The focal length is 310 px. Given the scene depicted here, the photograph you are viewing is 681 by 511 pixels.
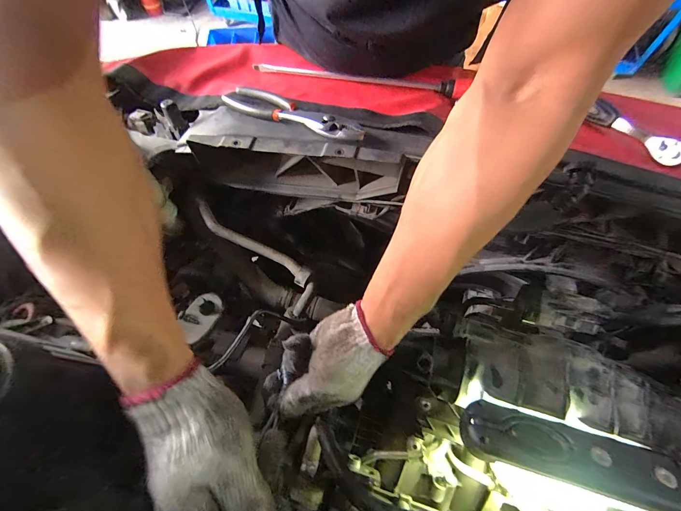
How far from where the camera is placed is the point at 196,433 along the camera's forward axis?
0.199 m

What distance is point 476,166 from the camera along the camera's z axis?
23.4 centimetres

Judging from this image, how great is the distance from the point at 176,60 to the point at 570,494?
2.546 feet

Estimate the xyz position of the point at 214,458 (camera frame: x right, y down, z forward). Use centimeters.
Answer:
(-8.0, 12.8, 19.4)

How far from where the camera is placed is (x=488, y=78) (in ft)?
0.755

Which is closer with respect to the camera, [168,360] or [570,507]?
[168,360]

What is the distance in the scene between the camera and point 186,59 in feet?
1.628

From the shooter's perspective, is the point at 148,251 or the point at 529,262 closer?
the point at 148,251

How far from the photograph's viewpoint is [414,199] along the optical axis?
273 millimetres

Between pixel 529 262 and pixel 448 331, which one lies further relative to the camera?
pixel 529 262

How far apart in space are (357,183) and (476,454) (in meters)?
0.320

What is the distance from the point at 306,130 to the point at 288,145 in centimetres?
3.6

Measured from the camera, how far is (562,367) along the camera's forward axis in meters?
0.317

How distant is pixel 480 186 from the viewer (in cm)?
23.4

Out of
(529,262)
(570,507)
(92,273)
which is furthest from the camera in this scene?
(529,262)

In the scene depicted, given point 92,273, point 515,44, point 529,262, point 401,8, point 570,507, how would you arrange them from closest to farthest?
point 92,273 < point 515,44 < point 401,8 < point 570,507 < point 529,262

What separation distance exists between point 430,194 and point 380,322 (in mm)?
123

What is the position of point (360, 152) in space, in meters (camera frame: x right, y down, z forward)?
(0.022, -0.114, 0.339)

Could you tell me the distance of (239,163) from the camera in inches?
16.70

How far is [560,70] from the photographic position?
0.200m

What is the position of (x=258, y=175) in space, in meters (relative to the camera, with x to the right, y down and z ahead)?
(-0.114, -0.112, 0.425)

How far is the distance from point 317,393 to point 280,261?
192mm

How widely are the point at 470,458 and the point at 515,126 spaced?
33.2 cm
